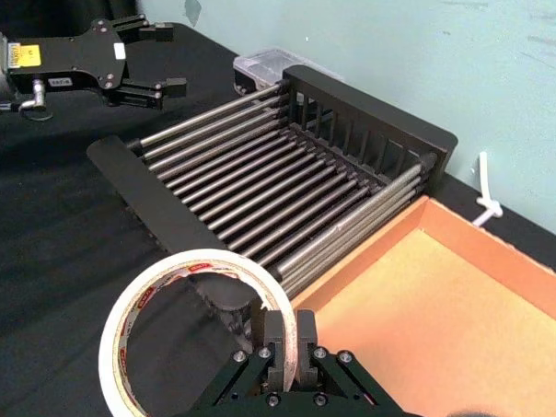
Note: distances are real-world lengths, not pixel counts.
dist point (x=235, y=335) to point (x=252, y=364)? No need to be exact.
=> 14 cm
Check whether the distance from the camera to point (x=193, y=98) is below 120 cm. True or false?
=> true
Can you tell if point (x=299, y=210) is more than 60 cm away from the camera? True or false?
=> false
Does point (x=282, y=272) fall at a range of less than 10 cm from the camera? True or false?
=> false
how far away is point (x=252, y=364) from the camera in this shot
No need to be exact.
=> 15 cm
Quick one: depth of point (x=28, y=143)? No need to be exact.
=> 47 cm
